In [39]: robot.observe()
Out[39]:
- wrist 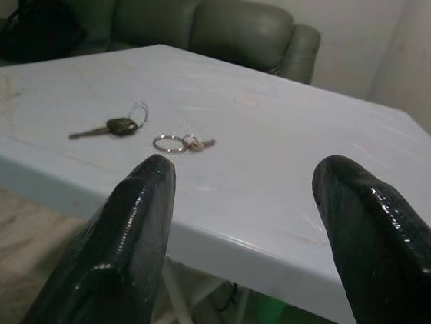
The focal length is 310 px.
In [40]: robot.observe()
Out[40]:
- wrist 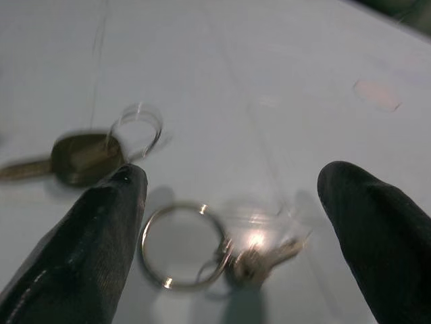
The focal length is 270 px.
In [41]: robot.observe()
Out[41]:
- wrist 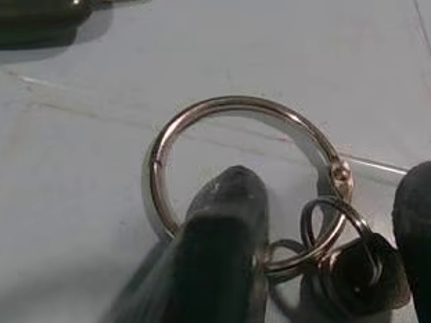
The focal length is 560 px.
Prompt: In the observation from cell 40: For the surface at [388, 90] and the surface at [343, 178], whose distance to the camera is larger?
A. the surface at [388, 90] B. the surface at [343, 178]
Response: A

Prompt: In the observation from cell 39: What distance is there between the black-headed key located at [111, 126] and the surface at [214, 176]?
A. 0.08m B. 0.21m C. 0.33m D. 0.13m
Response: D

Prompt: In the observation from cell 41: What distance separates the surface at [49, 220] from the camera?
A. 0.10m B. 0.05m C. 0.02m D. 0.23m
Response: A

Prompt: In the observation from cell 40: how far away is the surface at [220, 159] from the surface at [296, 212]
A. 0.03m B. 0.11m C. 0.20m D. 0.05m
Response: D

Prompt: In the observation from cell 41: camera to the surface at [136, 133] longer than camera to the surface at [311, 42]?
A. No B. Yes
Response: A

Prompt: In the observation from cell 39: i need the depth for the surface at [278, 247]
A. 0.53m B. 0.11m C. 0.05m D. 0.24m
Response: D

